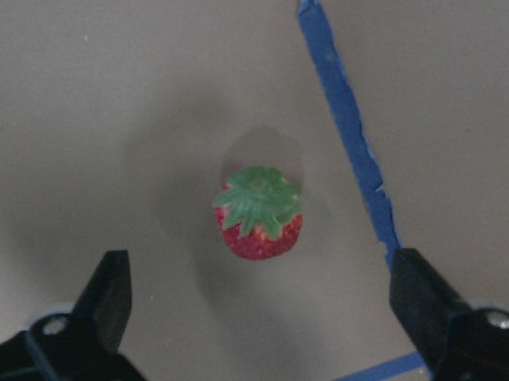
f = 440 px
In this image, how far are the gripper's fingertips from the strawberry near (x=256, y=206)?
My estimate: 1.0 inches.
